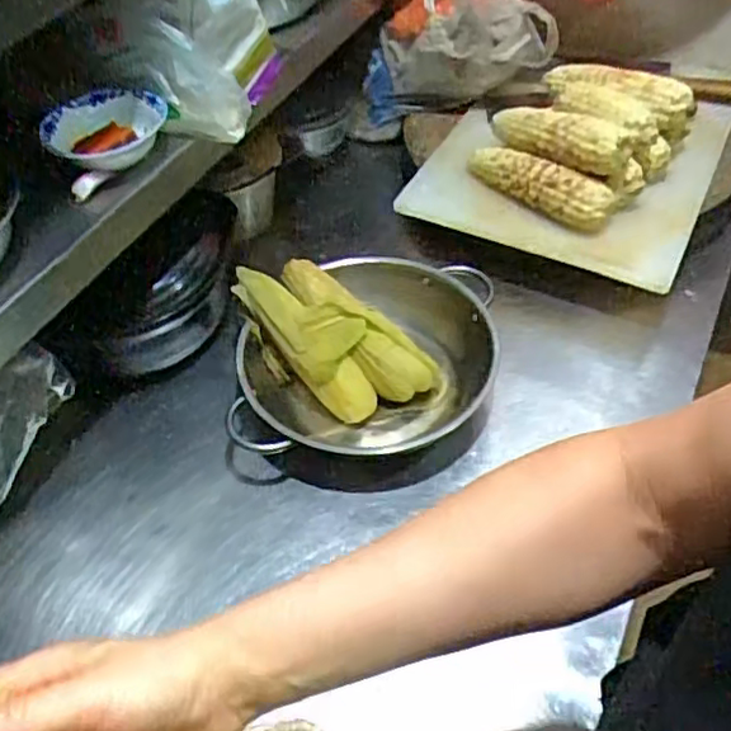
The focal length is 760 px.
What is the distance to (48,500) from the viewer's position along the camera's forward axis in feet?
2.49

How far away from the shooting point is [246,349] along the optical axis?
0.82m

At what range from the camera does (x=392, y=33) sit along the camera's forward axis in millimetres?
1014

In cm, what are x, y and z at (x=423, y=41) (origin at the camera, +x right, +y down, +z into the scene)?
(7.7, -43.2, 100.6)

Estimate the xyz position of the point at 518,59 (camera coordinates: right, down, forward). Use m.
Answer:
(0.215, -0.431, 1.062)

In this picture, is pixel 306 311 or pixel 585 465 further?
pixel 306 311

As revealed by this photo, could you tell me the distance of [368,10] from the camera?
977 mm

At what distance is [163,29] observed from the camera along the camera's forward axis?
2.150 feet

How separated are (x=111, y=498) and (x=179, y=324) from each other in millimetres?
204

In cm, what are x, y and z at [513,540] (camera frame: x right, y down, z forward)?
(6.9, 8.1, 35.0)

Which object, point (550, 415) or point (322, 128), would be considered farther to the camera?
point (322, 128)

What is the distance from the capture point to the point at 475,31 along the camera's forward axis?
1007 millimetres

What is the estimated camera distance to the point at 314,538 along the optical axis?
0.73 m

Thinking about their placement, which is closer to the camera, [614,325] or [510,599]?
[510,599]

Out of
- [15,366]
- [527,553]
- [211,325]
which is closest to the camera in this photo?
[527,553]

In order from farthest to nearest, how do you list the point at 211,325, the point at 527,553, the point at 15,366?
the point at 211,325 > the point at 15,366 > the point at 527,553

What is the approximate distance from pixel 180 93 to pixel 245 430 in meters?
0.34

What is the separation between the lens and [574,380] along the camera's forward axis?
86.0 centimetres

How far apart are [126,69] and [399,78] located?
0.50 m

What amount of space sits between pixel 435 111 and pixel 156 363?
23.24 inches

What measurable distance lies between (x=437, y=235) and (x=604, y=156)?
0.32 meters

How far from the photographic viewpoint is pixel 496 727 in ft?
1.97

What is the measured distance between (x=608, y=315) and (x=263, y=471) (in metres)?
0.47
